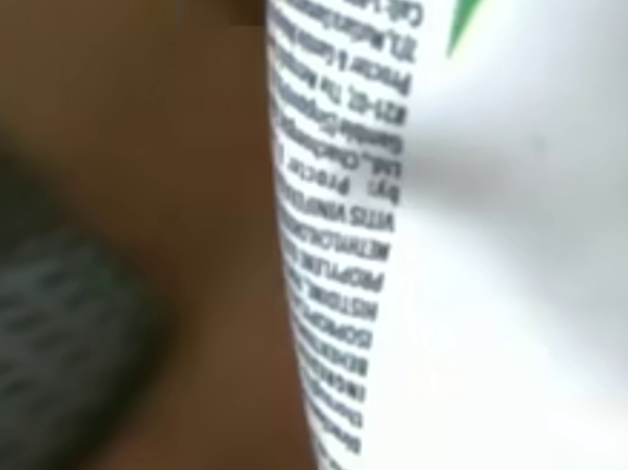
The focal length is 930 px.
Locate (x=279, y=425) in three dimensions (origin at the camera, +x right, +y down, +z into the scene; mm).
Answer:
(-20, 121, 599)

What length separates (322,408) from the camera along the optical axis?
7.6cm

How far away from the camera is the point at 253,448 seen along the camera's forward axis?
0.60m

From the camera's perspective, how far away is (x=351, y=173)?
7.0 cm

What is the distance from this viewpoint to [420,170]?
68mm

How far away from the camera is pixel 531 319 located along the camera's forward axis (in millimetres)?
68

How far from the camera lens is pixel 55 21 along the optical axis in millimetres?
969

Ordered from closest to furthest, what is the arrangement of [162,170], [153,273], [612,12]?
1. [612,12]
2. [153,273]
3. [162,170]

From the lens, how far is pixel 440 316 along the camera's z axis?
2.74 inches

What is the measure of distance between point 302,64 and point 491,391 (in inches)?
1.13

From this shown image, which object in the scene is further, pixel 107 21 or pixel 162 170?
pixel 107 21

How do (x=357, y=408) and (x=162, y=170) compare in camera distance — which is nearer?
(x=357, y=408)

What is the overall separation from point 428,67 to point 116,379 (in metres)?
0.59

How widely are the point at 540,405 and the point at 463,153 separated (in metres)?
0.02

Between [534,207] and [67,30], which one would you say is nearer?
[534,207]

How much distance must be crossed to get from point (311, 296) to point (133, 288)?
57.9 cm

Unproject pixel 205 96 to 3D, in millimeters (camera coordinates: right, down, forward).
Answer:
(-99, -132, 912)

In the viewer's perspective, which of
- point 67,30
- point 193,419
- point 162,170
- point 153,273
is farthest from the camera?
point 67,30

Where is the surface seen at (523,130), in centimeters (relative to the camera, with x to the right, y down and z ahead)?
(1.5, -0.7, 6.5)

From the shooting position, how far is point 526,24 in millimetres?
64

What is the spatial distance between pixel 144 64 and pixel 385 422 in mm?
993

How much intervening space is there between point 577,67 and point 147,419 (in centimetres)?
64.3

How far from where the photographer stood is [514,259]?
68 mm
